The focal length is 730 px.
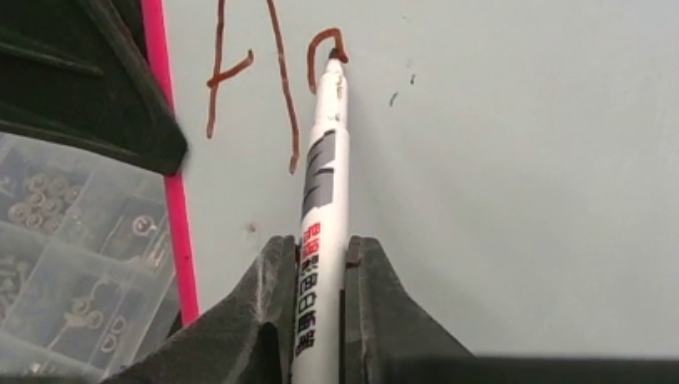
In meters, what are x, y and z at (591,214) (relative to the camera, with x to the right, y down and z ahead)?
(0.068, 0.006, 0.194)

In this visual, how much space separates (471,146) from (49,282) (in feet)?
0.820

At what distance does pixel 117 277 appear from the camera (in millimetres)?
363

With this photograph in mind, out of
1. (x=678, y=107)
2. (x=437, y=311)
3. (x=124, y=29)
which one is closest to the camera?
(x=678, y=107)

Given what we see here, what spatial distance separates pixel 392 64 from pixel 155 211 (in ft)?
0.729

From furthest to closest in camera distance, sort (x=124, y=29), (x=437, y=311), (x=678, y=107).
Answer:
(x=437, y=311), (x=124, y=29), (x=678, y=107)

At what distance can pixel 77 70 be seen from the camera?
197mm

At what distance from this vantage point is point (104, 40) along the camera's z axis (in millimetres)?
196

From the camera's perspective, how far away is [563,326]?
0.210 metres

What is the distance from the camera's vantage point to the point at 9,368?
1.114 feet

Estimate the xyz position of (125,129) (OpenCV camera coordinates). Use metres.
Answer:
(-0.061, -0.018, 0.208)

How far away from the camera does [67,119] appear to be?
20.6cm

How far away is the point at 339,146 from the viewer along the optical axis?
16.5 cm

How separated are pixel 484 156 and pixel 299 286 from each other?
8.4 centimetres

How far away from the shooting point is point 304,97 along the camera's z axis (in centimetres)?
20.1

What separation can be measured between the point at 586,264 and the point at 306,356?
113mm

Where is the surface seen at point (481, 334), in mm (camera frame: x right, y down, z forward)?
(43, 43, 218)

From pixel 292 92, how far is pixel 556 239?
8.4 cm

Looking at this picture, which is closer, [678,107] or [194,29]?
[678,107]

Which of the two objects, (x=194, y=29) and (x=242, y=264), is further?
(x=242, y=264)

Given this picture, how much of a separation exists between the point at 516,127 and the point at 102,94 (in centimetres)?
11.4

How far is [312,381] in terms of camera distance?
0.358 feet

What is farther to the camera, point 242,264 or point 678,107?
point 242,264
